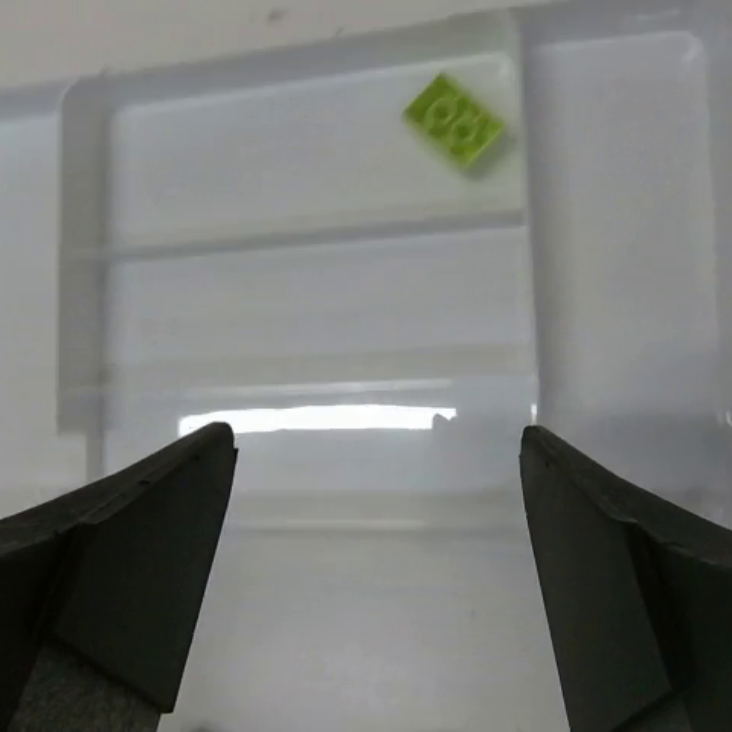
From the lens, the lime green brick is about 12 inches away.
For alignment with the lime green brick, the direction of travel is right.
